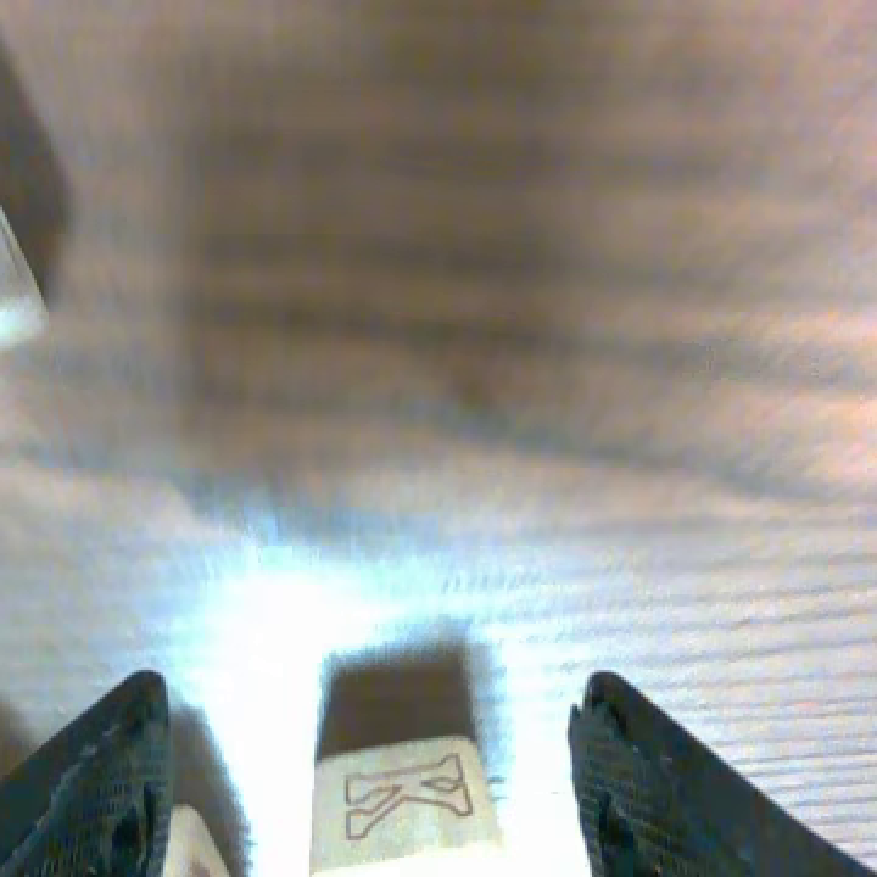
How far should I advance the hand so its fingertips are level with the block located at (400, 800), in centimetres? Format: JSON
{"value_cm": 2}
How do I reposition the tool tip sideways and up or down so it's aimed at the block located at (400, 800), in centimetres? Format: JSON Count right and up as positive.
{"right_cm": 1, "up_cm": -4}
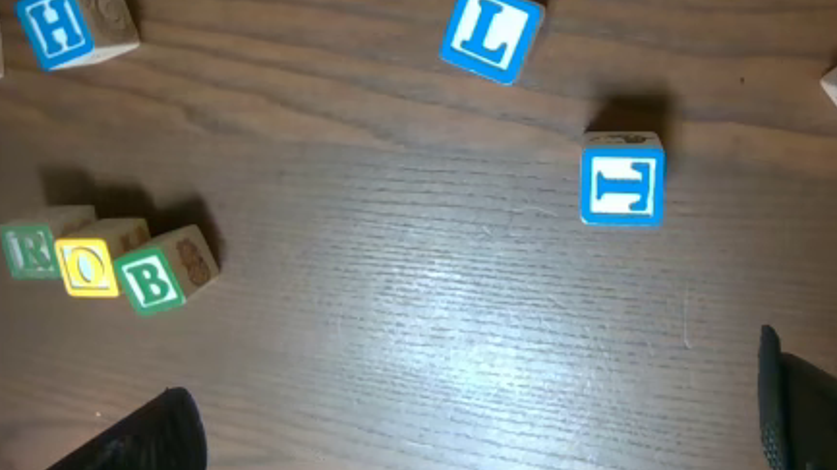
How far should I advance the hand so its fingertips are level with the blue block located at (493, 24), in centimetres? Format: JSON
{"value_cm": 16}
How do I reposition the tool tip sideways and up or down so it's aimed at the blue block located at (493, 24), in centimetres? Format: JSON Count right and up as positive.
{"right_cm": 1, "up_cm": 3}
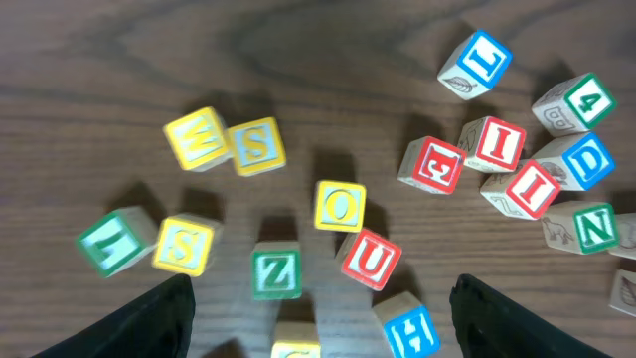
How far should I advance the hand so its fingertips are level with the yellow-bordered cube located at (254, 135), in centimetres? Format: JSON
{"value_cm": 12}
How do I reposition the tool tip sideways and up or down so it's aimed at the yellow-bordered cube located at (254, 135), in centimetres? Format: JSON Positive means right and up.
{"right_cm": -4, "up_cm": 1}
